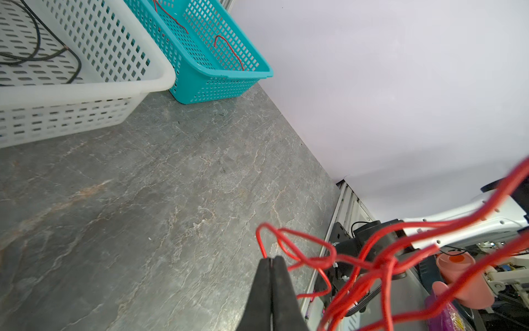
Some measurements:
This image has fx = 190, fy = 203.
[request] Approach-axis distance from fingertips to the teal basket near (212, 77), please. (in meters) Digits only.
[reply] 0.274
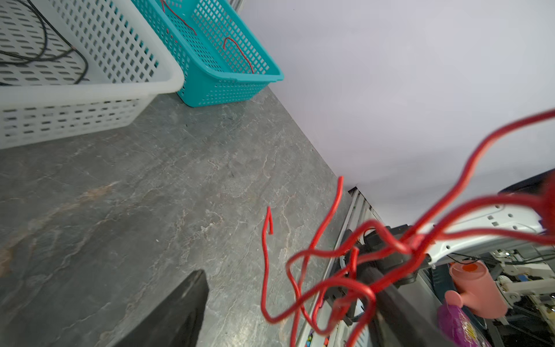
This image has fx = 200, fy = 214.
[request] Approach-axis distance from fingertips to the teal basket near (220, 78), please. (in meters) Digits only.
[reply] 0.266
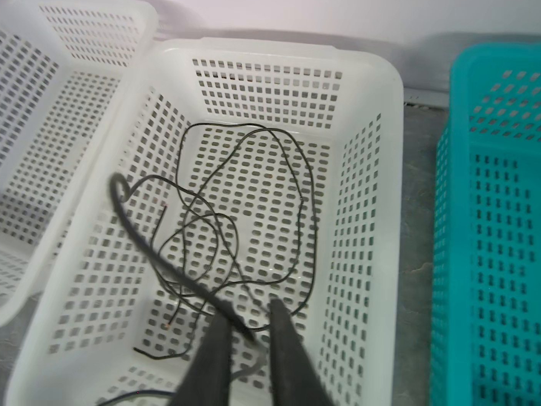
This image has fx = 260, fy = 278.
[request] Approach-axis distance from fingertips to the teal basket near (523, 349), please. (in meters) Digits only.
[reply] 0.074
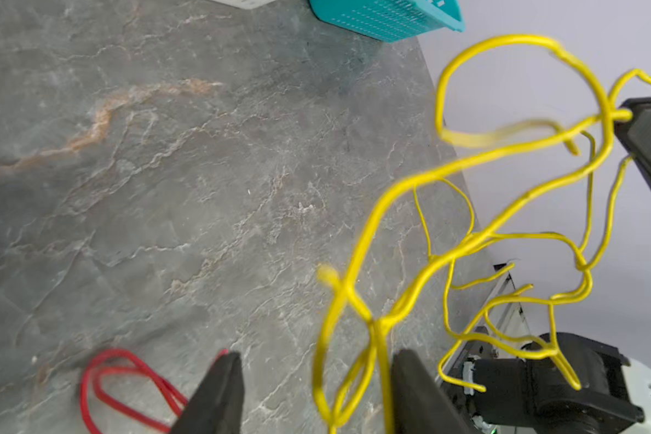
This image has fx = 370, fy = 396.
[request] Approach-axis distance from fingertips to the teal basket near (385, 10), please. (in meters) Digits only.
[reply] 0.382
